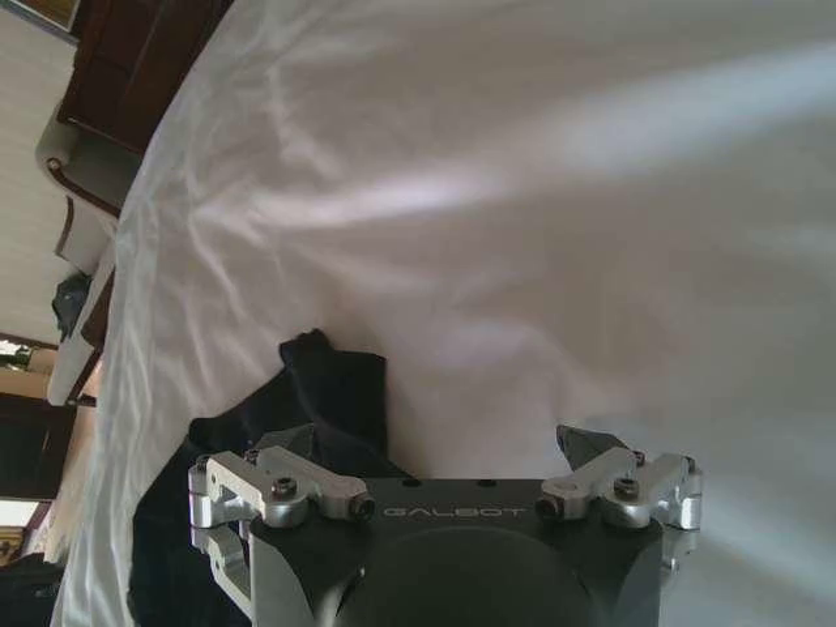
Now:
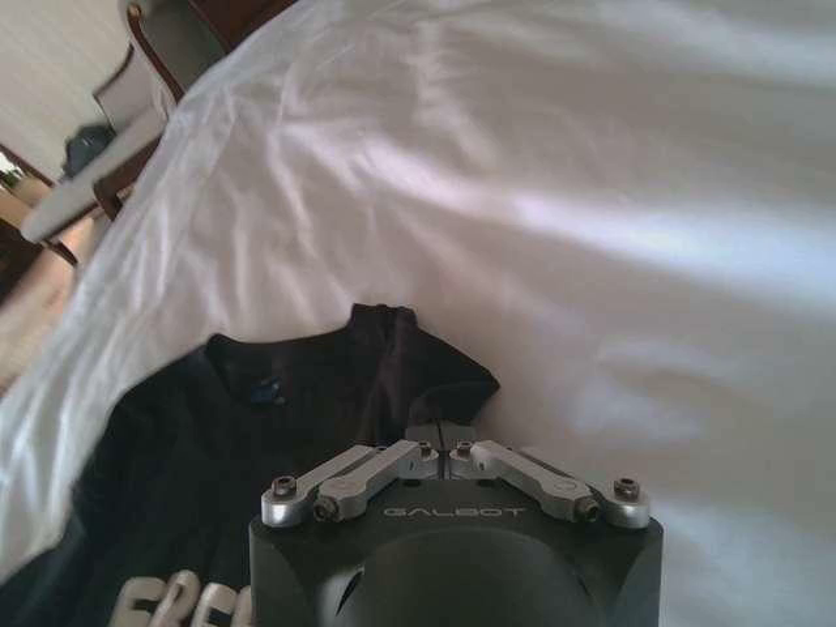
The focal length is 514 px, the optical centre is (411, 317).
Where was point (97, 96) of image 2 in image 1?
[59, 252]
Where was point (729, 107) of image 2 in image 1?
[488, 41]
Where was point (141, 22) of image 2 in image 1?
[65, 172]
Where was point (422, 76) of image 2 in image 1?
[277, 119]
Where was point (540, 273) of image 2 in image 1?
[400, 251]
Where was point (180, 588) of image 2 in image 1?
out of view
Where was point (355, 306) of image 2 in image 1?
[282, 345]
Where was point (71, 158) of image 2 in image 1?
[62, 317]
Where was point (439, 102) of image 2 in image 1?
[292, 137]
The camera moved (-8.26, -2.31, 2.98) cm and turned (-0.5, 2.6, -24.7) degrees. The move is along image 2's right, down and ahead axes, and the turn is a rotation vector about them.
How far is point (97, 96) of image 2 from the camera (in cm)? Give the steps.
In image 1: (59, 252)
Lens distortion: small
Corrected for the turn = (59, 252) rotated by (0.5, -2.6, 24.7) degrees = (87, 95)
Parallax in x = 87 - 97 = -10 px
Pixels from centre = 87 - 411 = -324 px
Depth = (focal length * move right - pixels from centre * move ahead) / parallax = (514 * (-8.26) - (-324) * 2.98) / (-10) = (-4245.64 - (-965.52)) / (-10) = -3280.12 / (-10) = 328.0 cm
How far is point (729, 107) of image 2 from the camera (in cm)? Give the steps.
In image 1: (488, 41)
Lens distortion: small
Corrected for the turn = (488, 41) rotated by (0.5, -2.6, 24.7) degrees = (574, 91)
Parallax in x = 574 - 729 = -155 px
Pixels from centre = 574 - 411 = 163 px
Depth = (focal length * move right - pixels from centre * move ahead) / parallax = (514 * (-8.26) - 163 * 2.98) / (-155) = (-4245.64 - 485.74) / (-155) = -4731.38 / (-155) = 30.5 cm
